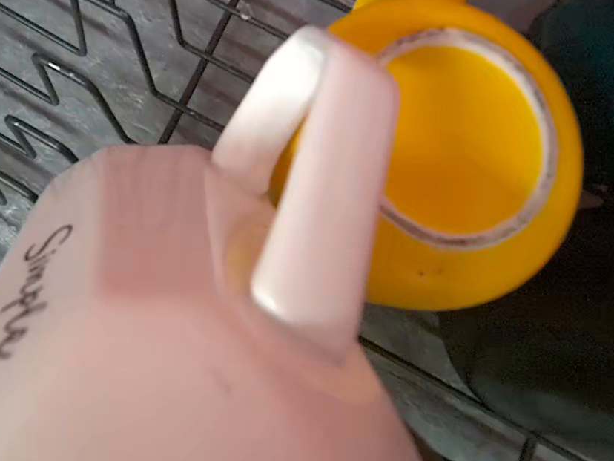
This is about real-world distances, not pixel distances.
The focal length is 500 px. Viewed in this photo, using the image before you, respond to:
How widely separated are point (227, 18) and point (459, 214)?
0.526 feet

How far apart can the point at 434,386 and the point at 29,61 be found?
0.242 meters

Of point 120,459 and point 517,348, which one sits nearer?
point 120,459

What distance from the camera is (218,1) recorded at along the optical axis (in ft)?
0.801

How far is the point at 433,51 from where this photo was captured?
0.141m

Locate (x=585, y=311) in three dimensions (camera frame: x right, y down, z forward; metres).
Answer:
(0.073, 0.019, 0.177)

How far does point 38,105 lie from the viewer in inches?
8.67

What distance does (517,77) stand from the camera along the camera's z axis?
14.3cm

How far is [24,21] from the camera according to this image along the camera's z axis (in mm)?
216

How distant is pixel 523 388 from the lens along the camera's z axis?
207 mm

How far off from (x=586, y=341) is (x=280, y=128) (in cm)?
11.9

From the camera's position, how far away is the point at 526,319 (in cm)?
19.9

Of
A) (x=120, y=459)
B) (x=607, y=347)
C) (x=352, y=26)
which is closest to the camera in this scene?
(x=120, y=459)

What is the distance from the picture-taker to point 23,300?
65mm

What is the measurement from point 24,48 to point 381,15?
0.588 feet

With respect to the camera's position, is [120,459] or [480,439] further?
[480,439]

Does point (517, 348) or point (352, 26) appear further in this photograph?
point (517, 348)

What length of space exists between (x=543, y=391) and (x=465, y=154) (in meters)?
0.090

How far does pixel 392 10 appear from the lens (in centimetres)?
14.3

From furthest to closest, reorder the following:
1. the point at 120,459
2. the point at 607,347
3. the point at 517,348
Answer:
the point at 517,348 → the point at 607,347 → the point at 120,459

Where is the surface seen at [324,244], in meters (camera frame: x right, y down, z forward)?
(0.002, 0.002, 0.074)

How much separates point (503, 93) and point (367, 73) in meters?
0.065

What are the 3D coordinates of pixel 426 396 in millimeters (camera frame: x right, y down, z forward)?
(48, 68, 266)
